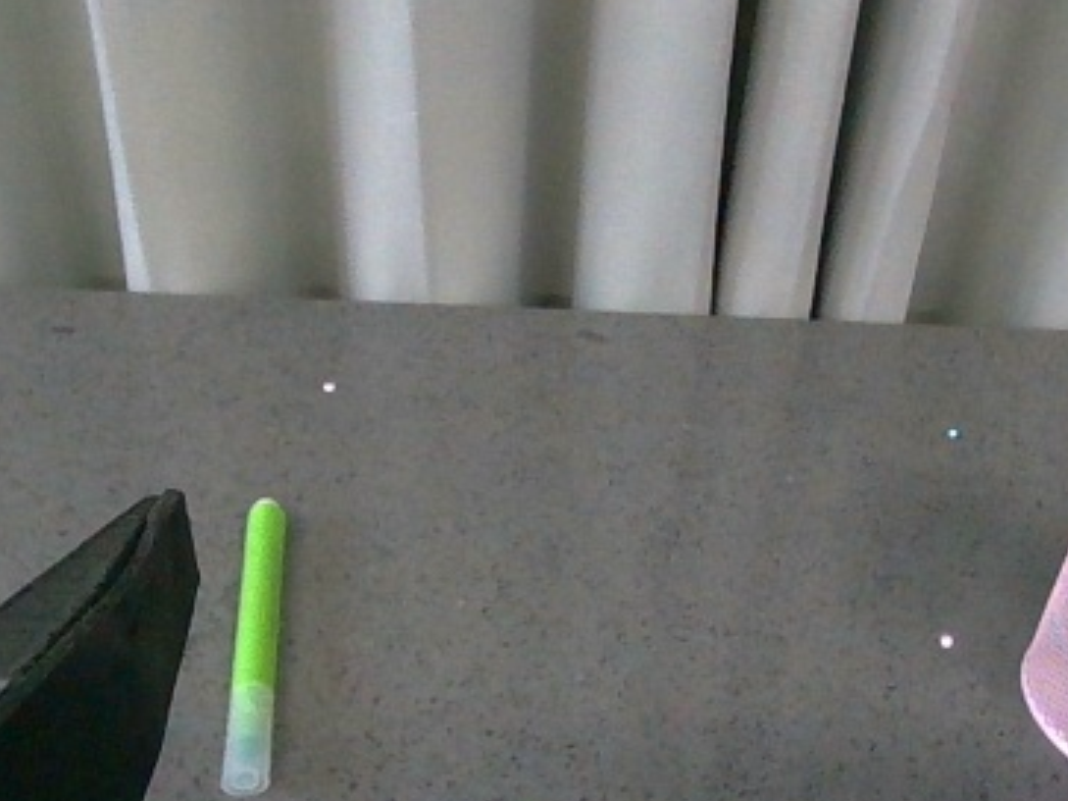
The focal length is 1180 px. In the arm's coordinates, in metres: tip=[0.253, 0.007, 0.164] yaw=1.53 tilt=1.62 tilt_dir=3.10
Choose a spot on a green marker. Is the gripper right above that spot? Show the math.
Green marker: at (251, 640)
Spot straight below the gripper: below the picture
Gap right in the picture ~ -0.111 m
Gap up in the picture ~ 0.248 m
Picture right, in the arm's axes = (cos(yaw), sin(yaw)) = (cos(1.53), sin(1.53)) = (0.041, 0.999)
Picture up, in the arm's axes = (-sin(yaw), cos(yaw)) = (-0.999, 0.041)
Move = gap right * picture right + gap up * picture up = -0.111 * (0.041, 0.999) + 0.248 * (-0.999, 0.041) = (-0.252, -0.101) m
Goal = tip + move = (0.253, 0.007) + (-0.252, -0.101) = (0.001, -0.094) m
Length of the move = sqrt((-0.252)**2 + (-0.101)**2) = 0.271 m
Lined up (within 0.02 m)? 0.271 >= 0.02, so no
